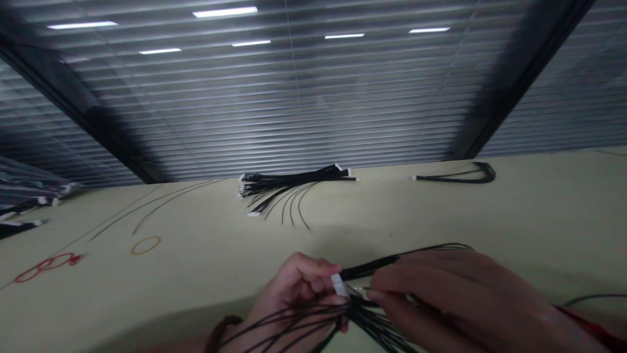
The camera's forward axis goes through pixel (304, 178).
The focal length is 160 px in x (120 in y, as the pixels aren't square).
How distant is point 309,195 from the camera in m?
0.387

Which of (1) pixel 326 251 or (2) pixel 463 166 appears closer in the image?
(1) pixel 326 251

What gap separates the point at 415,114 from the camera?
0.457 m

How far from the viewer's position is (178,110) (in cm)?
42.3

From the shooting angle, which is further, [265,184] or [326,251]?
[265,184]

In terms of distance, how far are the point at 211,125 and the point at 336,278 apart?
544mm

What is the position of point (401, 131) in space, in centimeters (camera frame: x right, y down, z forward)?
(30.5, -19.6, 49.1)

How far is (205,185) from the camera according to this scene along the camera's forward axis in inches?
18.83

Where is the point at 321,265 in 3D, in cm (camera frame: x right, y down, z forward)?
(1.4, 10.1, 13.6)

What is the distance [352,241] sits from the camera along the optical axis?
0.857 ft

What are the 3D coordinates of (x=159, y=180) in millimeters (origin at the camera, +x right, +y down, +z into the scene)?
(-527, 13, 563)

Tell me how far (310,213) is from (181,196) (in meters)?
0.358

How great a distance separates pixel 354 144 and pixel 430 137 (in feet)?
0.832

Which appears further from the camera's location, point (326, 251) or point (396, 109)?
point (396, 109)

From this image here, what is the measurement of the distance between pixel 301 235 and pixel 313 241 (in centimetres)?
2.7

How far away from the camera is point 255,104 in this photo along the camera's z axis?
420 mm

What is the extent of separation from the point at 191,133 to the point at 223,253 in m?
0.458

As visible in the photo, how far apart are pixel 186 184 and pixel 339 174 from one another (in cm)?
47.8

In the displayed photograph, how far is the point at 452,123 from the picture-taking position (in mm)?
490

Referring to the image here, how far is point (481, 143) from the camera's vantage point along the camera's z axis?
47.8cm

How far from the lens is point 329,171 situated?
47.8 centimetres
